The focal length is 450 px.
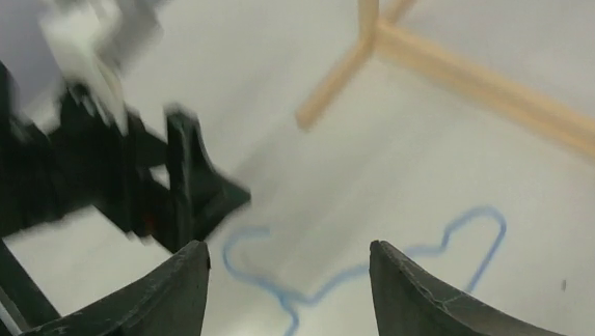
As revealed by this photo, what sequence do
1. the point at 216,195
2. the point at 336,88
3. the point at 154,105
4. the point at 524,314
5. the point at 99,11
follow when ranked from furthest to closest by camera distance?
the point at 154,105
the point at 336,88
the point at 524,314
the point at 216,195
the point at 99,11

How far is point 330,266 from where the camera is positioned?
1.492ft

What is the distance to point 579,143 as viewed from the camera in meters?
0.452

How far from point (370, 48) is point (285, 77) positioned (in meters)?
0.108

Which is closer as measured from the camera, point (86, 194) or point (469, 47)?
point (86, 194)

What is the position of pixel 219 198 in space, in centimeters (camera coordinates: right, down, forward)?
(-5.7, 2.3, 32.6)

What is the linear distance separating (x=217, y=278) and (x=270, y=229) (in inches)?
2.99

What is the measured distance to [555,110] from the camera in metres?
0.446

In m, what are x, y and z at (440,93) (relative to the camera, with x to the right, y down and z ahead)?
(0.164, -0.084, 0.521)

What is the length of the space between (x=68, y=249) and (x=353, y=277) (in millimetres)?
327

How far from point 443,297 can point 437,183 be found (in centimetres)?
40.0

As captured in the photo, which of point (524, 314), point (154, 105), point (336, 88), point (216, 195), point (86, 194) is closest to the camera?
point (86, 194)

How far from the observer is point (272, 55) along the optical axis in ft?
1.916

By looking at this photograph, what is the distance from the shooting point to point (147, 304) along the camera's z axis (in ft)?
0.294

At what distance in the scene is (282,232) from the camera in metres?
0.478

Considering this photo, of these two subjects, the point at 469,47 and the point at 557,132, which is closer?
the point at 557,132

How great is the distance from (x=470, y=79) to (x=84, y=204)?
1.333ft

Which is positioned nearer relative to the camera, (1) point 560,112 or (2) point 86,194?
(2) point 86,194

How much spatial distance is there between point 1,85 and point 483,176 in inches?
16.80

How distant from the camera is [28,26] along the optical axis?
0.615 meters

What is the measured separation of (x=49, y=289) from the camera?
1.609ft

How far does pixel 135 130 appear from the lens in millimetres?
269

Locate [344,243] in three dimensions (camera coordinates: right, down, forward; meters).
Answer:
(0.048, 0.078, 0.463)
